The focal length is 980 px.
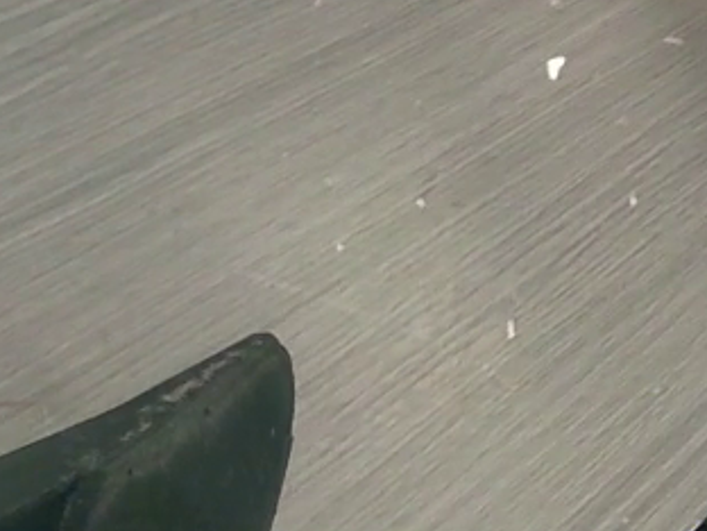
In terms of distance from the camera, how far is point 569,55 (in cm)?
38.4

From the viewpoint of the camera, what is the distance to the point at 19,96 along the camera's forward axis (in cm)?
31.4

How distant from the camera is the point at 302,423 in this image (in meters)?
0.333

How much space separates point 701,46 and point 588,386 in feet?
0.529

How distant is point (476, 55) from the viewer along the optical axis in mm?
369

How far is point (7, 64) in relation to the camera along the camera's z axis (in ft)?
1.030

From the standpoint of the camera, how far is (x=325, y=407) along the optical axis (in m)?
0.336

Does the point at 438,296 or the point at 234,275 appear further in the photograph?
the point at 438,296

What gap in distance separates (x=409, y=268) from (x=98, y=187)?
103mm

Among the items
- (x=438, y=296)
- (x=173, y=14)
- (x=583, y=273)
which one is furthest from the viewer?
(x=583, y=273)

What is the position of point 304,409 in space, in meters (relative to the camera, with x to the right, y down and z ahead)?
(-0.014, 0.047, 0.334)

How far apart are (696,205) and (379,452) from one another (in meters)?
0.173

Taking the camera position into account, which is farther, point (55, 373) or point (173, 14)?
point (173, 14)

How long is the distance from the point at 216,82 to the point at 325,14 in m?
0.047

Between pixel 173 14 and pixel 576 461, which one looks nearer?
pixel 173 14

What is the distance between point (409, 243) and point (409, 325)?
0.029 m

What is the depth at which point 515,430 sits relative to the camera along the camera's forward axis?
360 mm

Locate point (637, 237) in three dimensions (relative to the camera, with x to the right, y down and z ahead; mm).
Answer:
(116, -11, 388)

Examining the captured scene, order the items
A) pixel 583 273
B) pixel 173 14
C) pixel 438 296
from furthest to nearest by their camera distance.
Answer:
pixel 583 273, pixel 438 296, pixel 173 14

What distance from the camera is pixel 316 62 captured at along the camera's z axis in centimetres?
34.7

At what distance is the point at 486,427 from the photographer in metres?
0.355

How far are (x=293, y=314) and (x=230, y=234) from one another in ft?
0.107

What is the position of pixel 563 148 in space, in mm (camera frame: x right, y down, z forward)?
(83, -46, 379)
